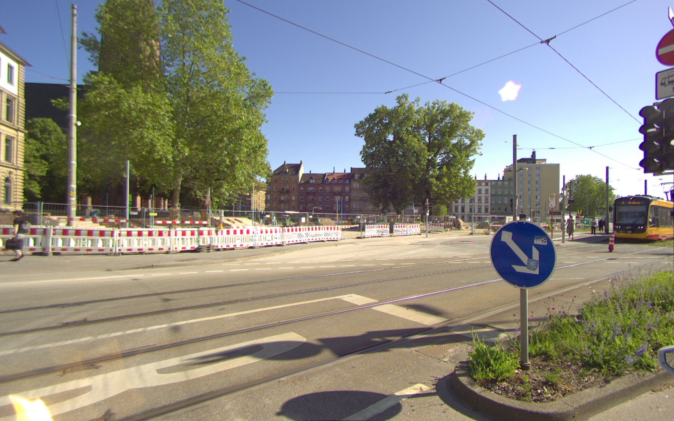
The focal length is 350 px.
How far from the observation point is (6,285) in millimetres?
7238

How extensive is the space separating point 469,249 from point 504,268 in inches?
529

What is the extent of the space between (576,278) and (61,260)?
1534cm

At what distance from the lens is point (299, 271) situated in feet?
31.7

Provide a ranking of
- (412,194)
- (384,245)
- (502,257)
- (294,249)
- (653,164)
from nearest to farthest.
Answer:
(502,257), (653,164), (294,249), (384,245), (412,194)

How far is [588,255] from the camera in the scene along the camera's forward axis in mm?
14254

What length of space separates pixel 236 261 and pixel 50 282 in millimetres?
5046

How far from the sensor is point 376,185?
56433 millimetres

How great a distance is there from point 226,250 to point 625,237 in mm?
28599

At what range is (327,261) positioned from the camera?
11.9m

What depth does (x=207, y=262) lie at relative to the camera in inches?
461

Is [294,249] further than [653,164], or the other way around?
[294,249]

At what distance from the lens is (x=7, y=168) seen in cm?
3972

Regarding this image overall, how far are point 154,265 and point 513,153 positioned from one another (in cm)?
2336

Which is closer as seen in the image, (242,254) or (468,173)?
(242,254)

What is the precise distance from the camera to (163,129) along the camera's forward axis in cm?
2569

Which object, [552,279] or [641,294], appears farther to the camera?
[552,279]

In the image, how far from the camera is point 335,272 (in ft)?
29.8

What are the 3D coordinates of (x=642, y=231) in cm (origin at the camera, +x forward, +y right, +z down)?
(2518, 2206, 127)

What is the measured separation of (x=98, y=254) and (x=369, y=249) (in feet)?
37.1

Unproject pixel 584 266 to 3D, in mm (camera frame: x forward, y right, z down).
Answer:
(10869, 7693, 1616)

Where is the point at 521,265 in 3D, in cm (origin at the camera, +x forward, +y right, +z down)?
(314, 165, 46)

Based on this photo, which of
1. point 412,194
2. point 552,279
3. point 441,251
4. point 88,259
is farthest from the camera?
point 412,194
